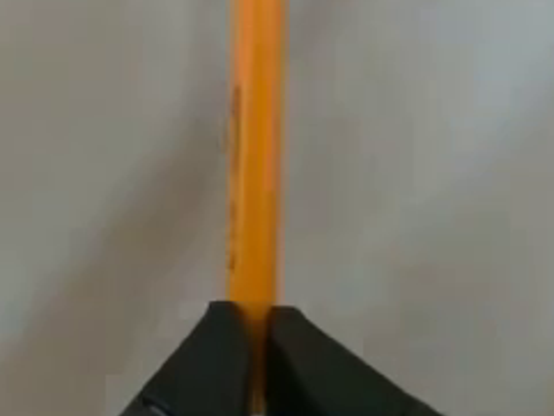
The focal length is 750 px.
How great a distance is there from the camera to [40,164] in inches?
4.71

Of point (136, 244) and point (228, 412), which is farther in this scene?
point (136, 244)

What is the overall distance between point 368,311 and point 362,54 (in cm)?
4.7

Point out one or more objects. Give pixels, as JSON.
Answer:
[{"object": "orange pencil", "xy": [254, 60]}]

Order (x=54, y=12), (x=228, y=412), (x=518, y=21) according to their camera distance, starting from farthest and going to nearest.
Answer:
(x=518, y=21)
(x=54, y=12)
(x=228, y=412)

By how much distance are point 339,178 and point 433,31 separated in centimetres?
3.0

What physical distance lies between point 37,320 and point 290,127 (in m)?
0.06

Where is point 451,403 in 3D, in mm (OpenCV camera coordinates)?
(34, 39, 152)

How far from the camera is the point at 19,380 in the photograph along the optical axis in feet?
0.42

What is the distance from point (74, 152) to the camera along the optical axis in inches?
4.74

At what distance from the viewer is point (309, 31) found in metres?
0.13

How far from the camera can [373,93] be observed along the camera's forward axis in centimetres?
13.2

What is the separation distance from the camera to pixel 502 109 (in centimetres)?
13.9

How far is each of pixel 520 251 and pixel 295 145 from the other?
50 mm

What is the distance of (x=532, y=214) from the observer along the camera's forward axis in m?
0.15

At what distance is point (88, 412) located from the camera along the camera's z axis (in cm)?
13.2

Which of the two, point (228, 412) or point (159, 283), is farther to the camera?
point (159, 283)

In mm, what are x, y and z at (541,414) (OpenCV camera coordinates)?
(53, 42, 158)
